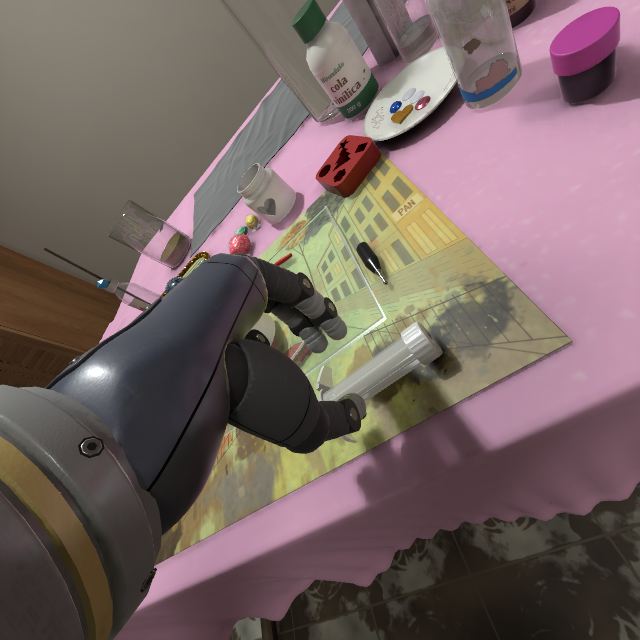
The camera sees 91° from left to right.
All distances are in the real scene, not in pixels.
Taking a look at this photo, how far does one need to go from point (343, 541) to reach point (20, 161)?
2.079 m

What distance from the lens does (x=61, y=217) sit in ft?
5.488

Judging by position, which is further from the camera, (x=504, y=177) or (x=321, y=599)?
(x=321, y=599)

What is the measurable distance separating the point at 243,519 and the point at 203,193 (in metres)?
0.714

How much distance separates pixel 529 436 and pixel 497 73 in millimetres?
260

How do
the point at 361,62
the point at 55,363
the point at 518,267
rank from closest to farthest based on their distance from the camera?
the point at 518,267, the point at 361,62, the point at 55,363

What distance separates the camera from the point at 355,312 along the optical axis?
263 mm

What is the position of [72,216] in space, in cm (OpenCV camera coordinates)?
(-133.6, -55.8, 168.2)

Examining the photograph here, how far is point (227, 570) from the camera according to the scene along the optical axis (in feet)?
0.808

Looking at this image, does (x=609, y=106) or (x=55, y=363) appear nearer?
(x=609, y=106)

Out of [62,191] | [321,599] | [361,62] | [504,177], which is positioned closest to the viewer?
[504,177]

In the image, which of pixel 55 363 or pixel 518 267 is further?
pixel 55 363

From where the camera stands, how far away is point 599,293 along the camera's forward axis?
159mm

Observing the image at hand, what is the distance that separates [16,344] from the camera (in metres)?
1.547

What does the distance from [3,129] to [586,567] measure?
8.043 ft

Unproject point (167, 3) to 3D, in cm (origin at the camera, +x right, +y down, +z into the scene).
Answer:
(-59.4, -123.2, 121.4)

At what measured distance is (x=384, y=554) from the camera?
0.337 m

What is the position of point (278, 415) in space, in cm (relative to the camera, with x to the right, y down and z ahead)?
(-1.4, 3.2, 10.4)

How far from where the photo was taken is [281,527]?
8.96 inches

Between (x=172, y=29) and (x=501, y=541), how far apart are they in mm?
2053

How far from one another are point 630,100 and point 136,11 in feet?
5.671

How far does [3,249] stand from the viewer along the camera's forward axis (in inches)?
66.38

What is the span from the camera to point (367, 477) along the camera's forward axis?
200 mm
